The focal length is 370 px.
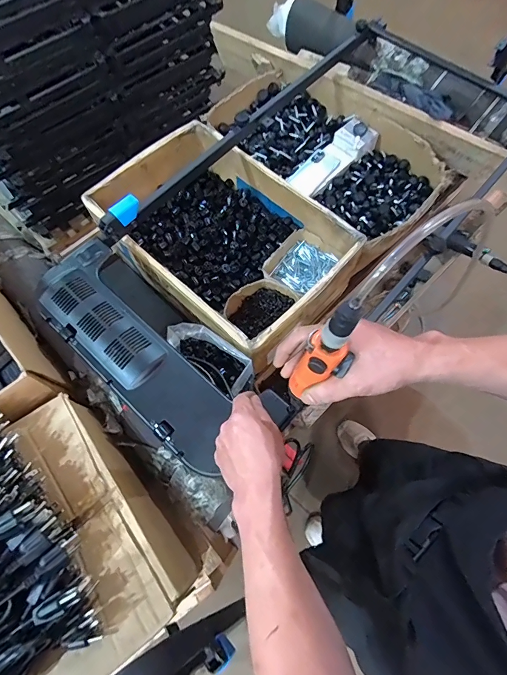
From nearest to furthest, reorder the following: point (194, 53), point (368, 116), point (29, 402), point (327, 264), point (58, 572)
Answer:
1. point (58, 572)
2. point (29, 402)
3. point (327, 264)
4. point (368, 116)
5. point (194, 53)

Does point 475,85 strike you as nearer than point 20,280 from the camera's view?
No

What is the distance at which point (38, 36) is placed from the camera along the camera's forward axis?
1206 mm

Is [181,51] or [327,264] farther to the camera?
[181,51]

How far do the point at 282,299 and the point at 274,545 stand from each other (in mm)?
539

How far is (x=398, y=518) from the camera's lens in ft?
1.752

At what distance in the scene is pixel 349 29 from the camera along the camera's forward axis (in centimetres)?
110.8

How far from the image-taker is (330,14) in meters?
1.115

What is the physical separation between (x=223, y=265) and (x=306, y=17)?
878mm

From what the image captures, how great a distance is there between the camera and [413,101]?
942 mm

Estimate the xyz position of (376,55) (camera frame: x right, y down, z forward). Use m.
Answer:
(0.336, -0.769, 1.010)

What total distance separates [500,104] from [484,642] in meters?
1.078

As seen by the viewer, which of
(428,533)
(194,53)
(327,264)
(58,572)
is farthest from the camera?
(194,53)

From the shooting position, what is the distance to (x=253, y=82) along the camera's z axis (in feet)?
3.395

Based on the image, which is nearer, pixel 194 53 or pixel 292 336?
pixel 292 336

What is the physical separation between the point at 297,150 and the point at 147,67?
1445mm

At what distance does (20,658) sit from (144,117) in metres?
2.112

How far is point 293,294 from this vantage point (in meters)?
0.824

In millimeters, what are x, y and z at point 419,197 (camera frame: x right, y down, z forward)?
(416, -352, 930)

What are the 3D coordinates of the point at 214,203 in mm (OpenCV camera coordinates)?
(-101, -347, 962)

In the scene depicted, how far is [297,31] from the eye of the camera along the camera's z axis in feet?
3.809

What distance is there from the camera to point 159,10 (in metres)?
1.682

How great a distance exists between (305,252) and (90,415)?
0.596 meters
